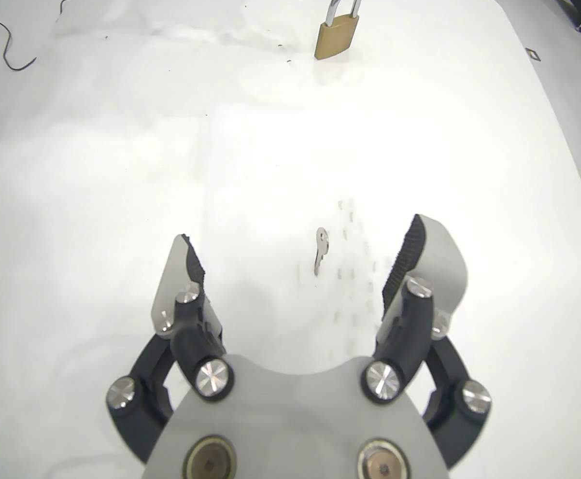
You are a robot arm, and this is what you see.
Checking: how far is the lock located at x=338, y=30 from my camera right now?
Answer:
200 mm from the camera.
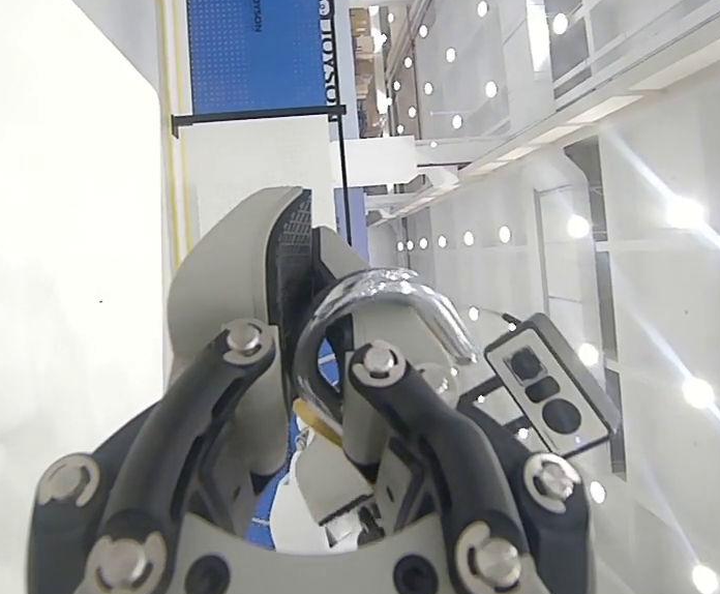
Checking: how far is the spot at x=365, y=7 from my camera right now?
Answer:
7264 mm from the camera.
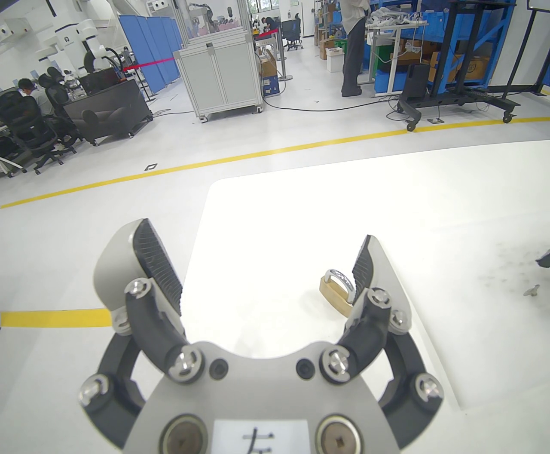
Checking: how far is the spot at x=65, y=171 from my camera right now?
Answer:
2695 mm from the camera.
